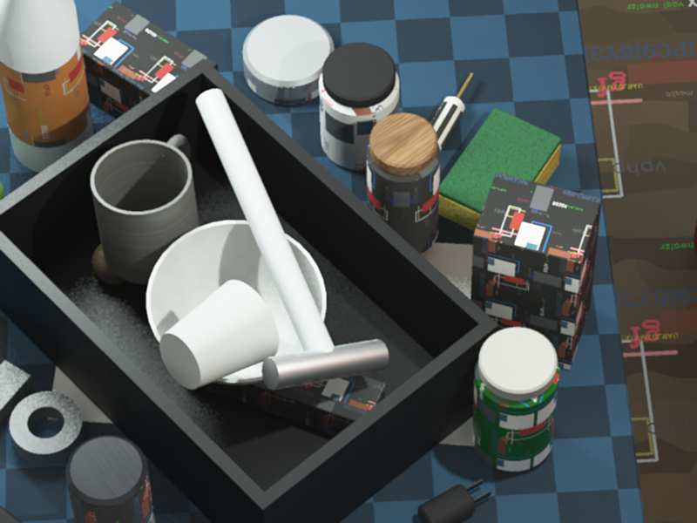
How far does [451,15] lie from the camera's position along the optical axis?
2.706 m

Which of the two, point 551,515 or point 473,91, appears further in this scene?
point 473,91

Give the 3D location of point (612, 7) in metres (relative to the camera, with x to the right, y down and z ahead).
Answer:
(0.326, -0.314, 3.521)

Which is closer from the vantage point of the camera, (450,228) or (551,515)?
(551,515)

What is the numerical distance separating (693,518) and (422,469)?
0.765 metres

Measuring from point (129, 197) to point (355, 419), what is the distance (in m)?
0.293

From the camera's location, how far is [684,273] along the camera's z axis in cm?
330.0

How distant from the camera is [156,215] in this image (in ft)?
7.922

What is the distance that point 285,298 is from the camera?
2390 mm

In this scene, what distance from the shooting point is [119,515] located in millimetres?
2296

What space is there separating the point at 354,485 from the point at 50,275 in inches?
14.34

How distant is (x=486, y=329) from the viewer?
2365 mm

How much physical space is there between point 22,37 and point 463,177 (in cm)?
41.5

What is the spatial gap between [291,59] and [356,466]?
460 millimetres

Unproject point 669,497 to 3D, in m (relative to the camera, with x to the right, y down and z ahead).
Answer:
(0.354, 0.260, 3.135)

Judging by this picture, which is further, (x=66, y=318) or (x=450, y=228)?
(x=450, y=228)

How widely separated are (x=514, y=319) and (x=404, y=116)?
200 millimetres

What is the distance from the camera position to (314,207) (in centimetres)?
249.8

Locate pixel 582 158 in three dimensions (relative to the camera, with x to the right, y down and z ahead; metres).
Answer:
(0.215, -0.095, 2.611)

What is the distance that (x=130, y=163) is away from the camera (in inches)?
97.69

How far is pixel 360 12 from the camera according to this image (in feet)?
8.888
